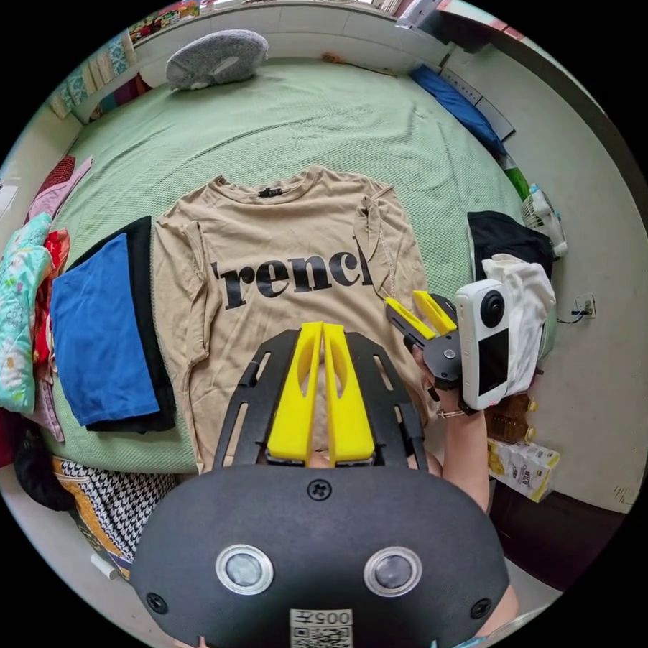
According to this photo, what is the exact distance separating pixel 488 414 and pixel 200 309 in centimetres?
150.0

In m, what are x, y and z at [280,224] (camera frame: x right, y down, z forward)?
(-0.079, -0.182, 0.341)

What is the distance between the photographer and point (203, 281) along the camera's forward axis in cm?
29.9

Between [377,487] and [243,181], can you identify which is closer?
[377,487]

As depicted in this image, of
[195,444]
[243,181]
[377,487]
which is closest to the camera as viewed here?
[377,487]

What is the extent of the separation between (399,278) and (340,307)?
0.127 metres

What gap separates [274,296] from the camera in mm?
332

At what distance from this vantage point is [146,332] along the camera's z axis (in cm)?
26.5

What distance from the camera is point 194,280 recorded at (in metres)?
0.307

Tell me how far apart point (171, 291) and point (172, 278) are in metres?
0.024

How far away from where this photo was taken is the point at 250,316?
32.3 cm

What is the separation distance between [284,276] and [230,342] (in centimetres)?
14.3

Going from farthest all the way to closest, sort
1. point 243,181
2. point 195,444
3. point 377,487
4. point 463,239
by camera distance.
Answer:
point 463,239
point 243,181
point 195,444
point 377,487

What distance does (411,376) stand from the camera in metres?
0.343

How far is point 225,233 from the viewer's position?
1.050 feet

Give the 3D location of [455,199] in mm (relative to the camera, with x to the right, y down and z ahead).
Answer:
(350, -337, 412)

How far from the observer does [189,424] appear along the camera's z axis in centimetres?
28.1

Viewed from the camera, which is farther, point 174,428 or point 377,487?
point 174,428

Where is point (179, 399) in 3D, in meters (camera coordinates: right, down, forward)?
(-0.255, 0.129, 0.284)

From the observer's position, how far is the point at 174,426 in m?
0.267

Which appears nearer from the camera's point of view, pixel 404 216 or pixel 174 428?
pixel 174 428

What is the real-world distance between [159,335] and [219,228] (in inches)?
8.62

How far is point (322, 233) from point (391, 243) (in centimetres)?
13.5
